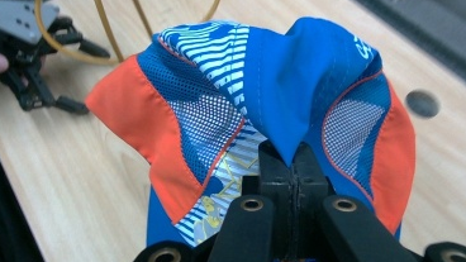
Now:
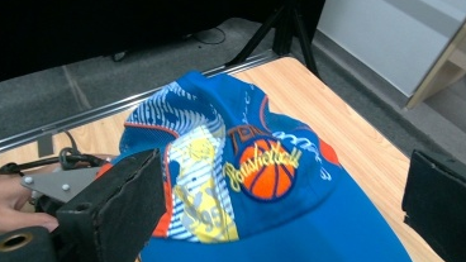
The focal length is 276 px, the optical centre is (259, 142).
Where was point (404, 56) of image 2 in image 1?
out of view
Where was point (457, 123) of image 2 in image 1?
[452, 8]
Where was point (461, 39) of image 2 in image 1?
out of view
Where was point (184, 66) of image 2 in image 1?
out of view
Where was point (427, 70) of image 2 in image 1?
out of view
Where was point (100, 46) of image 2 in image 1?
out of view
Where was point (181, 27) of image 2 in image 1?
out of view
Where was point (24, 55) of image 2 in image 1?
out of view
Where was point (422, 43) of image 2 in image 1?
out of view
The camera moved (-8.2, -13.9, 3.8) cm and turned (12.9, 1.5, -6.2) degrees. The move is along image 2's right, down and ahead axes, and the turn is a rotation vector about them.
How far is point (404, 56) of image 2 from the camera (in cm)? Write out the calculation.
Match in image 1: out of view, so can't triangulate
Depth ≈ 137.9 cm
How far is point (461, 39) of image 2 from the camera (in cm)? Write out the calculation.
Match in image 1: out of view, so can't triangulate
Depth ≈ 117.7 cm
